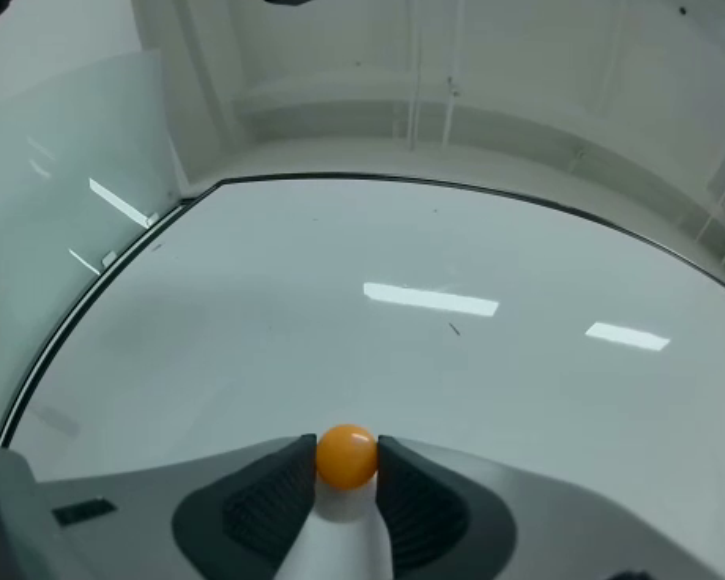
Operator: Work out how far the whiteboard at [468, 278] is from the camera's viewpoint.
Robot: 7.9 inches from the camera.
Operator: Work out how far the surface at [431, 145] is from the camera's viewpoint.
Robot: 65.5 inches from the camera.
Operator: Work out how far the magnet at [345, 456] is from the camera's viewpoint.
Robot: 3.5 inches from the camera.
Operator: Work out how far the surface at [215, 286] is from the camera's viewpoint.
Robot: 8.1 inches from the camera.
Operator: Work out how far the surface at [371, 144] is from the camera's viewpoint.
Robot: 65.7 inches from the camera.
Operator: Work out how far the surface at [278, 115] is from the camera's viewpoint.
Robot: 70.2 inches from the camera.
